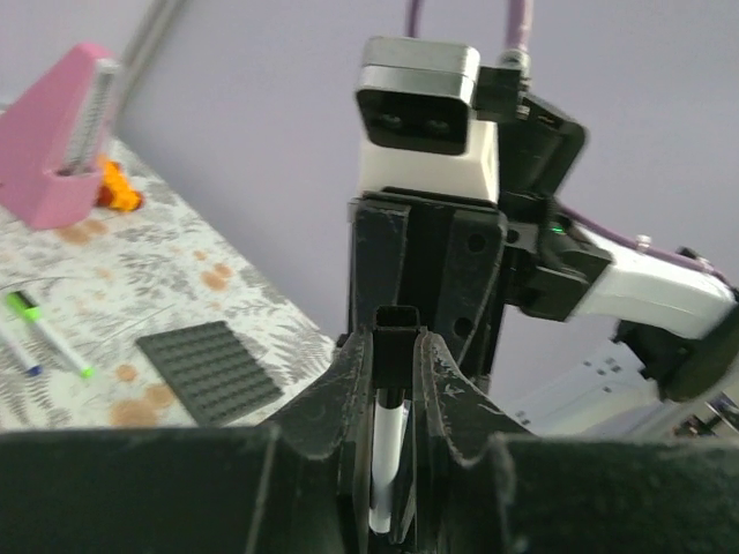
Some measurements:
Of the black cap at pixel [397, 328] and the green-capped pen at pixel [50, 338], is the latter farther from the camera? yes
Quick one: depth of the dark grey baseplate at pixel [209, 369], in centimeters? 58
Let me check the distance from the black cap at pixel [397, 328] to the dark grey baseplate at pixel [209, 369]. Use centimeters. 48
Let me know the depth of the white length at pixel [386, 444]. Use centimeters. 16
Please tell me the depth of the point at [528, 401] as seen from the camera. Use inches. 20
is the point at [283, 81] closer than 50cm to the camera no
